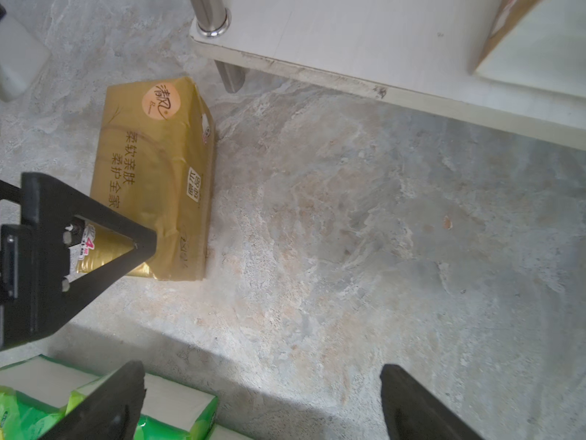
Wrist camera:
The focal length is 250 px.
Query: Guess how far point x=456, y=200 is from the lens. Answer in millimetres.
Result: 241mm
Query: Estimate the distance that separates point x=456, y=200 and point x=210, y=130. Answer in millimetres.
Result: 237mm
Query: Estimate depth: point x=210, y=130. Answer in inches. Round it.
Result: 10in
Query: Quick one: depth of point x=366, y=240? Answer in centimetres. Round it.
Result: 24cm
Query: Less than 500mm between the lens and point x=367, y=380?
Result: yes
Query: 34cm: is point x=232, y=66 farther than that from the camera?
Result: no
